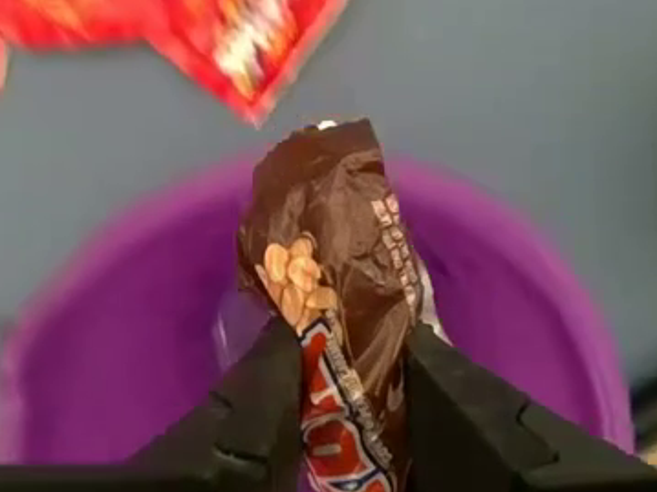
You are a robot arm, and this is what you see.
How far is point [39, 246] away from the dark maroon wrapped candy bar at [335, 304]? They're about 22.1 centimeters apart.
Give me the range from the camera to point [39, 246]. 26.9 centimeters.
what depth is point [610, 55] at Somewhere near 27.0 centimeters.
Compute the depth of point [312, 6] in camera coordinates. That's 24.5 centimeters.
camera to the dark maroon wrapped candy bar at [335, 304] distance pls 9.6 centimeters or so.
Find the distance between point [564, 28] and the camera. Approximately 26.7 centimeters.
